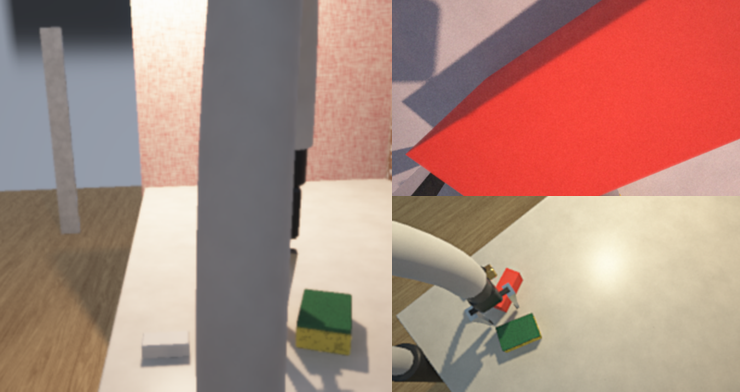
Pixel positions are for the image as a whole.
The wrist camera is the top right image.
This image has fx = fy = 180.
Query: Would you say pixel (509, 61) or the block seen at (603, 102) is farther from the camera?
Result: pixel (509, 61)
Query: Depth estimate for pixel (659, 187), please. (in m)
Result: 0.121
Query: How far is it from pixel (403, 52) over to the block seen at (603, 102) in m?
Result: 0.091
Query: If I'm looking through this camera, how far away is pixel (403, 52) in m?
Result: 0.081
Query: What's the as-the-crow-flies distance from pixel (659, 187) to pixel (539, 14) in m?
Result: 0.128
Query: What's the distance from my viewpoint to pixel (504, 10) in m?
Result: 0.073
